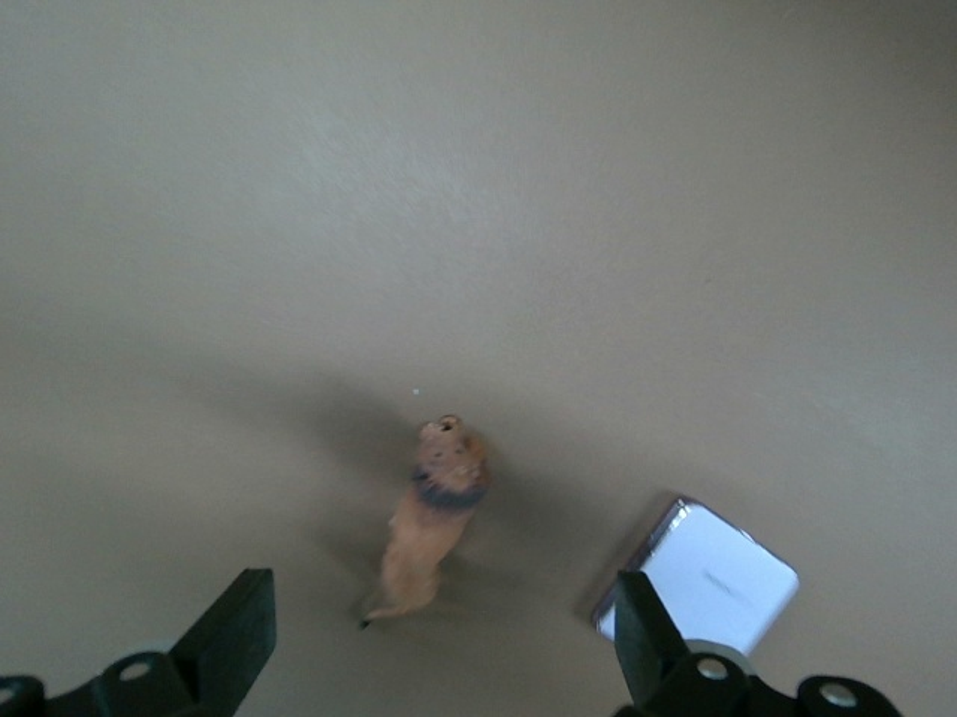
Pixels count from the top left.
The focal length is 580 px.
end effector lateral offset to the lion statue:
Left 11 millimetres
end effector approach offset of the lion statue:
90 millimetres
